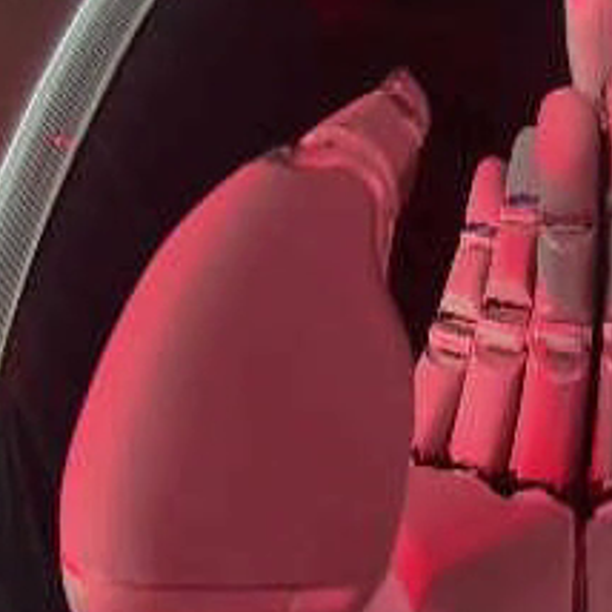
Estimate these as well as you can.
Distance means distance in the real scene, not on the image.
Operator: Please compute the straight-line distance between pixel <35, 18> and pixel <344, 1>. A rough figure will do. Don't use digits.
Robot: one thousand one hundred nine millimetres
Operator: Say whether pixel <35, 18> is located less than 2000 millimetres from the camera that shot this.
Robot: yes
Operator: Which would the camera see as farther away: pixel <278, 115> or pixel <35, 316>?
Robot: pixel <35, 316>
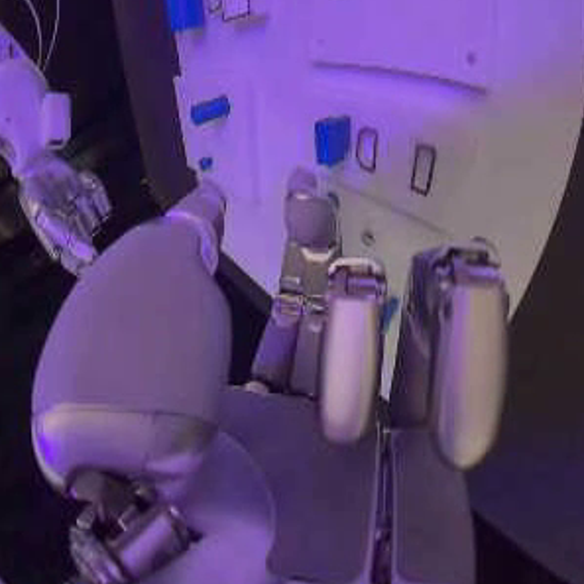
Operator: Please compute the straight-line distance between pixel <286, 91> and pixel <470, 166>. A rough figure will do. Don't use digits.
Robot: one hundred thirty-three millimetres
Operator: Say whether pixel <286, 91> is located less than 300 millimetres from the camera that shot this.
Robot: yes
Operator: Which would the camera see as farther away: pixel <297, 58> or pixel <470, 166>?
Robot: pixel <297, 58>
